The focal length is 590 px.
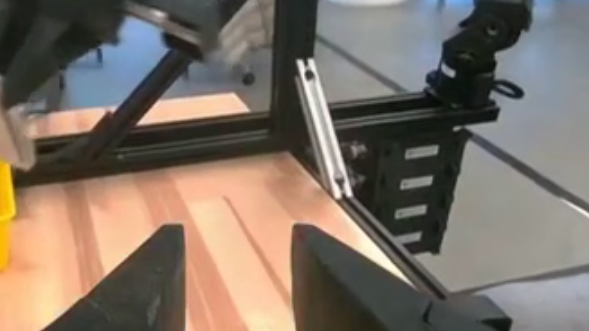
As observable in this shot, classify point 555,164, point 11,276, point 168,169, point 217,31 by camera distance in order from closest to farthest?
1. point 217,31
2. point 11,276
3. point 168,169
4. point 555,164

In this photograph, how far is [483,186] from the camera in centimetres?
239.1

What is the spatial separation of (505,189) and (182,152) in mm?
1973

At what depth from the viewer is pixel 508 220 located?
2193mm

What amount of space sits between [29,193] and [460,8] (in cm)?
441.5

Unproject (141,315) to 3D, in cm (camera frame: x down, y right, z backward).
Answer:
(1.8, -1.8, -6.7)

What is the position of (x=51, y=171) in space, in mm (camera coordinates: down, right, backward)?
(7, -250, -570)

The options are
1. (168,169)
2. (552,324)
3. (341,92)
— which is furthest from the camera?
(341,92)

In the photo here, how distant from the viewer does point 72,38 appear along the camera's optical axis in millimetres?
291

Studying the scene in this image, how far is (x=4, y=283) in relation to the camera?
43.4 cm

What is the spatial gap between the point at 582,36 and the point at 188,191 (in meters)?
4.332

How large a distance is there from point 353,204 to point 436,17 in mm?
3954

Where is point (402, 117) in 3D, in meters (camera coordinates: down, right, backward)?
(-0.057, 0.124, -0.722)

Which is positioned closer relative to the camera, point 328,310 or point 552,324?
point 328,310

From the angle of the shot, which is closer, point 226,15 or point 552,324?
point 226,15

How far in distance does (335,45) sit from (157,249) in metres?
3.607

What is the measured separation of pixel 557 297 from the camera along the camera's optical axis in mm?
746

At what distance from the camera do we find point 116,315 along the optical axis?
66 mm

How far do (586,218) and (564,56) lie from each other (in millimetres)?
1959

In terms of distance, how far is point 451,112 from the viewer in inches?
29.30

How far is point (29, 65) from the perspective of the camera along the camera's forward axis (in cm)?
28.5

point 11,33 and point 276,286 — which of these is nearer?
point 11,33

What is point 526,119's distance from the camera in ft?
9.811
